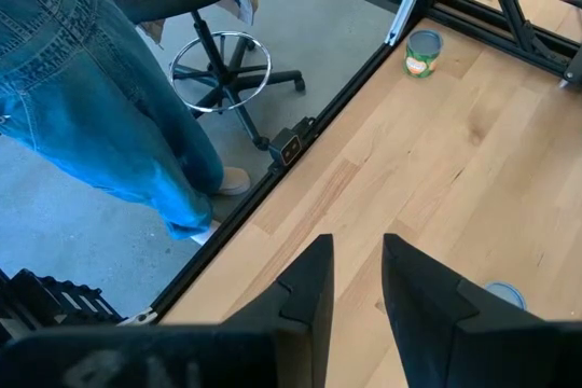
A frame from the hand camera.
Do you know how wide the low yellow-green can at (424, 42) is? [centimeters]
5.5 cm wide.
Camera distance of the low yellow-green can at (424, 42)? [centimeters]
Somewhere near 62.3 cm.
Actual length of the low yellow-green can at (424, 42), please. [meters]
Around 0.081 m, longest side.
